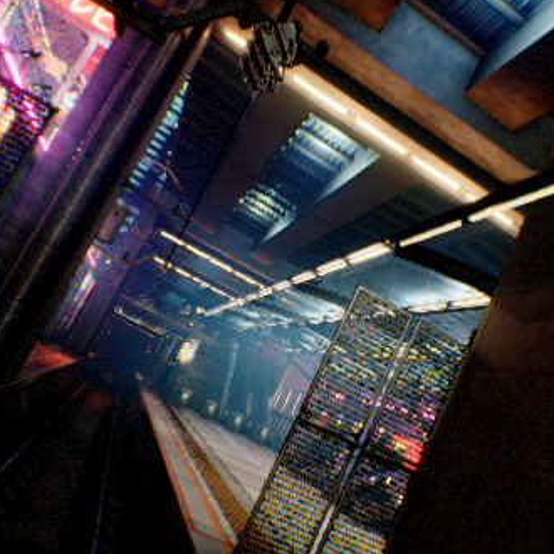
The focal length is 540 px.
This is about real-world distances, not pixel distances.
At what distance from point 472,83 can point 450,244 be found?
14845 millimetres

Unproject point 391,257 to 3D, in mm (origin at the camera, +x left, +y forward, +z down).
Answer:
(-8233, 38040, -1284)

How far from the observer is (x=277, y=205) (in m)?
37.4

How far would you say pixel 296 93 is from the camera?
20249mm

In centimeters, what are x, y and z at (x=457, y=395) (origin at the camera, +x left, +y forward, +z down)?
(-322, 925, 211)

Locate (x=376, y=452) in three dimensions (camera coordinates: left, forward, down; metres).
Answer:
(-1.66, 8.58, 2.90)

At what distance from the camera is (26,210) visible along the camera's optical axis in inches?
557

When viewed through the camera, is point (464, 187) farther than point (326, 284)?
No

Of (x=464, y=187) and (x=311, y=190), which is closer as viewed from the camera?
(x=464, y=187)

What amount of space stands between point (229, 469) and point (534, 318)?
12297mm

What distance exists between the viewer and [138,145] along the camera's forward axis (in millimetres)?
15902

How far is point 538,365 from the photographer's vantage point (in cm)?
782

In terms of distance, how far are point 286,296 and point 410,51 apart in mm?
34228

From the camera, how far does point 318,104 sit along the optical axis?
62.6ft

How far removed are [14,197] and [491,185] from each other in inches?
617

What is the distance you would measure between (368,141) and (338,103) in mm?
2889

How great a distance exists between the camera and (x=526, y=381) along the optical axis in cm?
786

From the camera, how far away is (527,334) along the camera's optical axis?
331 inches

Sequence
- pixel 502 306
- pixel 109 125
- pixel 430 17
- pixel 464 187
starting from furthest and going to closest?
pixel 464 187 > pixel 430 17 > pixel 109 125 > pixel 502 306

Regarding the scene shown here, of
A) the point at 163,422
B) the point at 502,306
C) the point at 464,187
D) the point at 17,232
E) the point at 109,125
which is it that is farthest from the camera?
the point at 163,422

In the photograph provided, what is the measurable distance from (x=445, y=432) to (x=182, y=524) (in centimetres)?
492

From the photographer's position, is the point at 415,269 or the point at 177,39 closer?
the point at 177,39

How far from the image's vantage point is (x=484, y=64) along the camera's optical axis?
17025 millimetres
